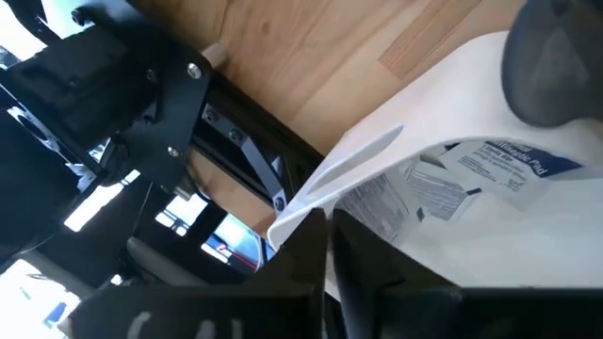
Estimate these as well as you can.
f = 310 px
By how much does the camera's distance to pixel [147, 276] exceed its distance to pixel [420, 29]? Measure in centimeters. 36.0
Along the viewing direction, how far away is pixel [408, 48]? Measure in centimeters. 15.4
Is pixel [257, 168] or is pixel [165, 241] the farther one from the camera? pixel [165, 241]
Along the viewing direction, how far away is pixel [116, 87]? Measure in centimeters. 18.9
